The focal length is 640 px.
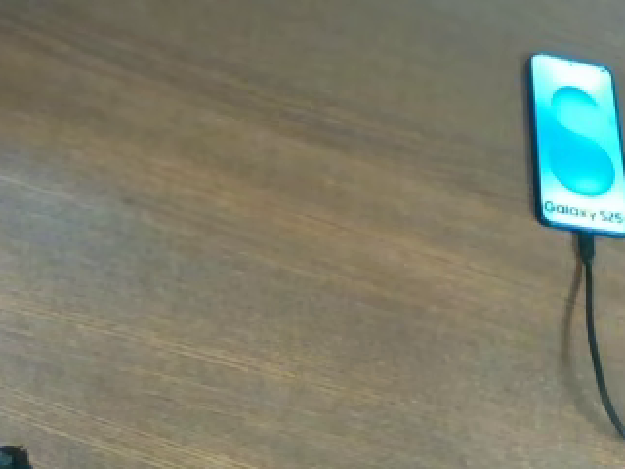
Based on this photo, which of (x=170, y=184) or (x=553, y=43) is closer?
(x=170, y=184)

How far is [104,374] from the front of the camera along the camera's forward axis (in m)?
0.356

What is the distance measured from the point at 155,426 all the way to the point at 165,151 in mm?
175

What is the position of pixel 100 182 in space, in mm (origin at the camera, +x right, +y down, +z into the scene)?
(-132, -32, 404)

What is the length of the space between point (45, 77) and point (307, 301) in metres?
0.228

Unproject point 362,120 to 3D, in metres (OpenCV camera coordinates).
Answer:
(0.037, -0.082, 0.462)

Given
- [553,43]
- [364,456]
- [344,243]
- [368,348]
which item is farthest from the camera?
[553,43]

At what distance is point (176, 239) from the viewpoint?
39.8 cm

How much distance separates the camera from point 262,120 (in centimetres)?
44.6

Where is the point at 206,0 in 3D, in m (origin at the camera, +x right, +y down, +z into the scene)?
(-0.078, -0.173, 0.480)

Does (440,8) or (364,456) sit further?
(440,8)

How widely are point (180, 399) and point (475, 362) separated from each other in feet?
0.604

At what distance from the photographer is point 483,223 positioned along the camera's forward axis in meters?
0.445

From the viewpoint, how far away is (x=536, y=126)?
485 mm

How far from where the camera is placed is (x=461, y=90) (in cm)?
49.2

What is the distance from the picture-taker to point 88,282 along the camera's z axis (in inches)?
14.82

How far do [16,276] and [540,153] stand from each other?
1.205 ft

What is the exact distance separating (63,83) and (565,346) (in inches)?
14.87

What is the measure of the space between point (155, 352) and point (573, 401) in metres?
0.266

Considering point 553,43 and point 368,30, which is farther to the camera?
point 553,43

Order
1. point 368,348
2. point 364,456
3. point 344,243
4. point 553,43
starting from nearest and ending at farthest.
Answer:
point 364,456 < point 368,348 < point 344,243 < point 553,43

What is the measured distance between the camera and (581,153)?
0.481 metres

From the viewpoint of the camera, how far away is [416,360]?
39.3 cm
